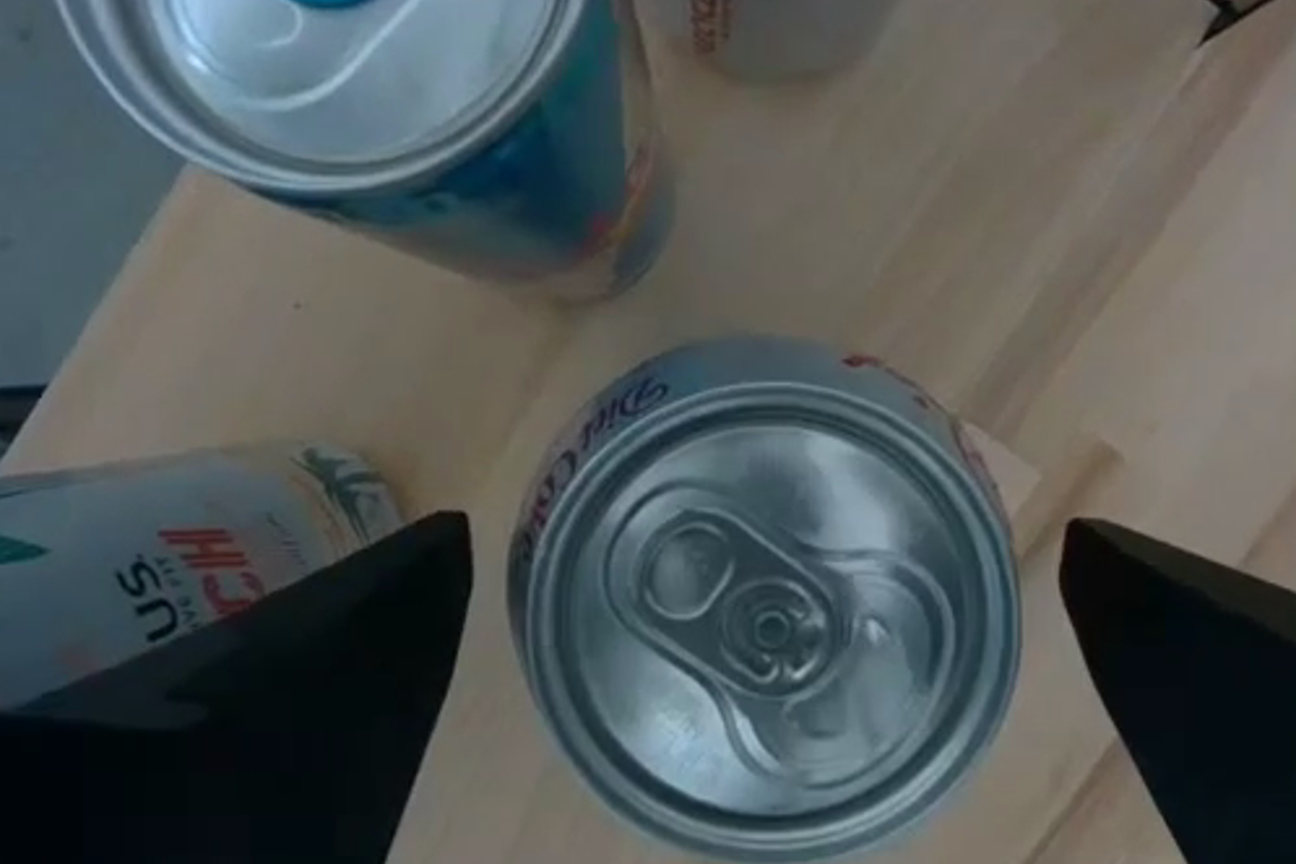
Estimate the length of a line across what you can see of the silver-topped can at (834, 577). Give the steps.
Real size ≈ 5.6 cm
Edge pixels: (528, 680), (1005, 521)
Size in the image = √((1005 - 528)² + (680 - 521)²) = 503 px
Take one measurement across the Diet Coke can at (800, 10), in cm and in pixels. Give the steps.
Real size ≈ 5.1 cm
Edge pixels: (662, 10), (891, 10)
Size in the image = 891 - 662 = 229 px
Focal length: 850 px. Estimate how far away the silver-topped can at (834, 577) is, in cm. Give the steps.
Depth = focal length · real size / size in the image = 850 · 5.6 / 503 = 9.5 cm
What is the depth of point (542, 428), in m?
0.21
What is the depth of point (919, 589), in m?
0.09
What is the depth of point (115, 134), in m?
1.14
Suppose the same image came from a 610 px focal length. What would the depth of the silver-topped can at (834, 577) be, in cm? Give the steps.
Depth = focal length · real size / size in the image = 610 · 5.6 / 503 = 6.8 cm
